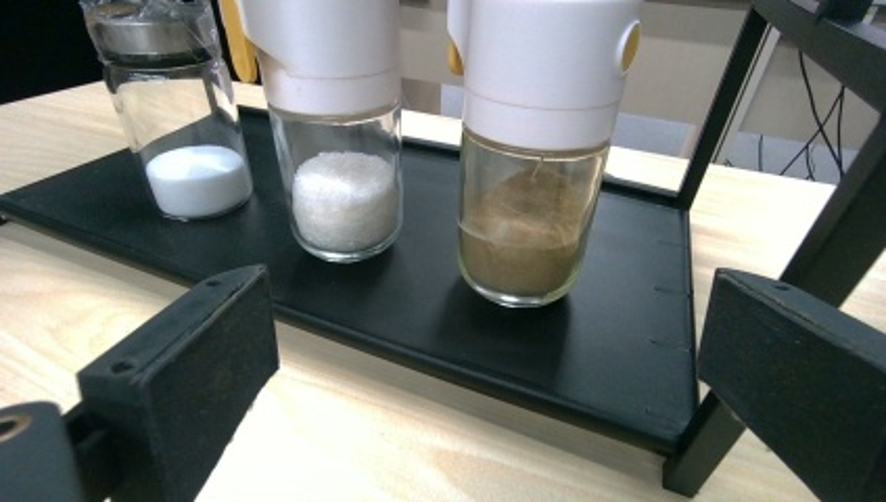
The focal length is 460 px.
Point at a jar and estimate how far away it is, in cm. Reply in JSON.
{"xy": [155, 36], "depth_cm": 21.0}
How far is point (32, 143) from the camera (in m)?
0.368
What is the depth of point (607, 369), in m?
0.187
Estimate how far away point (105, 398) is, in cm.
4.7
